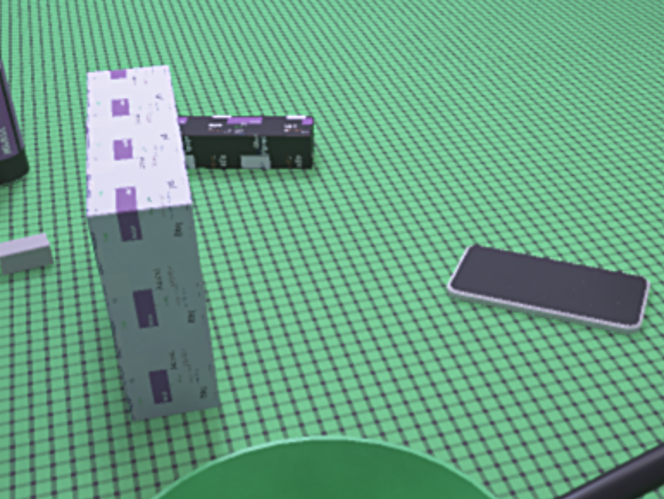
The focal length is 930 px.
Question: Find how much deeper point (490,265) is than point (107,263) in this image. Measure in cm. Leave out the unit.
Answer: 20.1

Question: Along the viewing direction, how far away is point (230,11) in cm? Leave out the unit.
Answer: 131.8

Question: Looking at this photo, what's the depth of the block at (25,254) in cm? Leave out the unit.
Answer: 79.0

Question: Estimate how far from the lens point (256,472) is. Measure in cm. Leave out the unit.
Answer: 55.1

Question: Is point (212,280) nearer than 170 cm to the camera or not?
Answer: yes

